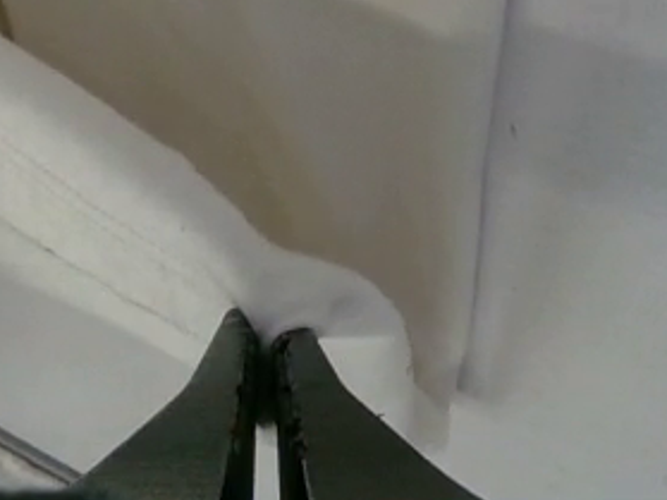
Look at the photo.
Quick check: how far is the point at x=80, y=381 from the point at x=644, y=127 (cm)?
30.7 cm.
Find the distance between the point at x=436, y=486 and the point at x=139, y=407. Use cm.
34.5 cm.
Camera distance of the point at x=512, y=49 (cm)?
19.0 cm.
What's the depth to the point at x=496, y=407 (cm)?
28.0 cm.
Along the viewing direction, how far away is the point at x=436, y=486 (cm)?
8.1 cm.
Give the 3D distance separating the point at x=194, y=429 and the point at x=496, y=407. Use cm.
19.7 cm.
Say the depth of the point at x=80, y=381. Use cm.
42.5 cm.
